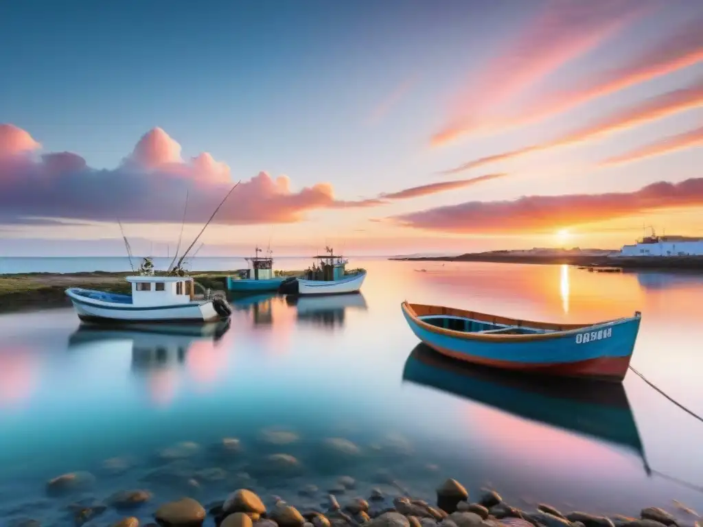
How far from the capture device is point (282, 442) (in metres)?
9.48

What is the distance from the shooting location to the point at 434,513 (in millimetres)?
6199

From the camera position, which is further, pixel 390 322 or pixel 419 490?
pixel 390 322

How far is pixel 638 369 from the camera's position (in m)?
16.2

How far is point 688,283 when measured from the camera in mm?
55781

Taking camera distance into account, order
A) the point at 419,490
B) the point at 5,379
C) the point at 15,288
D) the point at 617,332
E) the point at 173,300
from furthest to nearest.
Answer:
the point at 15,288
the point at 173,300
the point at 5,379
the point at 617,332
the point at 419,490

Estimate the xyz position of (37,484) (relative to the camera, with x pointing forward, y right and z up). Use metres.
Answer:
(7.46, -5.91, -4.15)

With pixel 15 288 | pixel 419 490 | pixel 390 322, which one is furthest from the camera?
pixel 15 288

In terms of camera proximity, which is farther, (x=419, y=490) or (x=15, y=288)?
(x=15, y=288)

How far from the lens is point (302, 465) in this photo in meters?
8.19

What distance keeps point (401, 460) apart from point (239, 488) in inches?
134

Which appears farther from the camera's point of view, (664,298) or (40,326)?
(664,298)

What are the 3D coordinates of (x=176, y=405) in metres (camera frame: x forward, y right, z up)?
(12.23, -5.39, -4.39)

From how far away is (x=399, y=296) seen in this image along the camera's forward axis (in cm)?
4934

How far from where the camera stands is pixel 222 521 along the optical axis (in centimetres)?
600

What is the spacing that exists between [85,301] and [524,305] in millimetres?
36343

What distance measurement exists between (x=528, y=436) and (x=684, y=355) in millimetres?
13582

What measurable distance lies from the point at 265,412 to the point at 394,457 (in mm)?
4632

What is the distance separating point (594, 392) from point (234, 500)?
11.6 m

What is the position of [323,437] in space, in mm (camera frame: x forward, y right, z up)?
(9820, -688, -4309)

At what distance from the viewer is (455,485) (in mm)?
7102

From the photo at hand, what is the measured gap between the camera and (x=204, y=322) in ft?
82.6

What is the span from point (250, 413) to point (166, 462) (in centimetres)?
339
